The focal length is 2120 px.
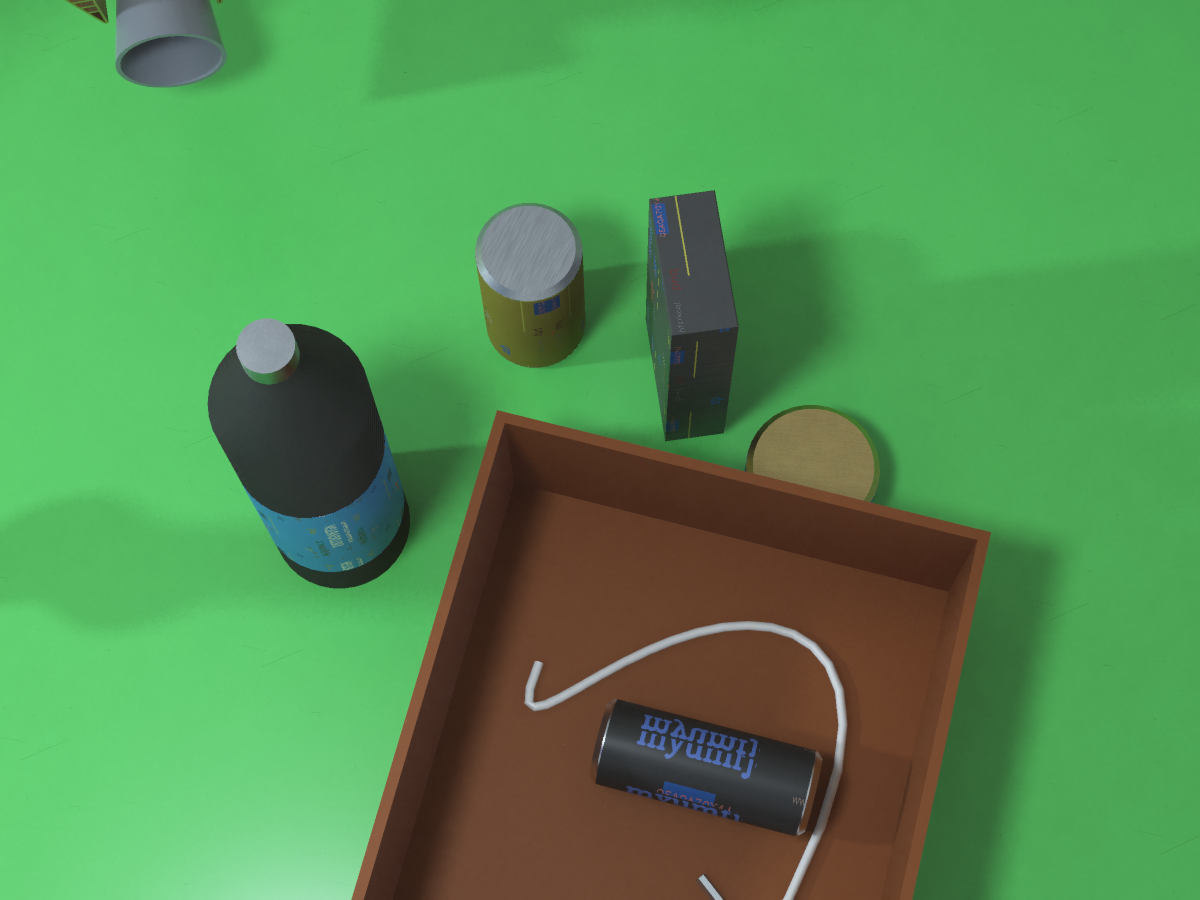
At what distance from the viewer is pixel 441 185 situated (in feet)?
4.745

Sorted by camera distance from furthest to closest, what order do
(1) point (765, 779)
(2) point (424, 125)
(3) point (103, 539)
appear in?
(2) point (424, 125), (3) point (103, 539), (1) point (765, 779)

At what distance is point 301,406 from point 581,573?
0.304 metres

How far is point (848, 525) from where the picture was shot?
1275mm

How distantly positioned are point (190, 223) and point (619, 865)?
20.49 inches

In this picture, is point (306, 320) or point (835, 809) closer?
point (835, 809)

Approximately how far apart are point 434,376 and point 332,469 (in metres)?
0.263

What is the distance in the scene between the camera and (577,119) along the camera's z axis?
146.2cm

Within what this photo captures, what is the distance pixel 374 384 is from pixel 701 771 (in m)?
0.344

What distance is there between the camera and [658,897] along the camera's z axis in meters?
1.288

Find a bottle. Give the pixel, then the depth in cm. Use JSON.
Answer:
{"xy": [311, 451], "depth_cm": 112.7}

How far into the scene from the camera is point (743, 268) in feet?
4.674

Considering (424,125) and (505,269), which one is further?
(424,125)

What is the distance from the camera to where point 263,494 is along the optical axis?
118.1cm

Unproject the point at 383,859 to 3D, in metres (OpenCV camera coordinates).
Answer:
(-0.124, 0.234, 1.211)

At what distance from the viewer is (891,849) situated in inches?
51.04

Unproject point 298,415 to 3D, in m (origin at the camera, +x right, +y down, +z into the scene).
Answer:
(-0.158, -0.018, 1.109)

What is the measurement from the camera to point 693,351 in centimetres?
123.8
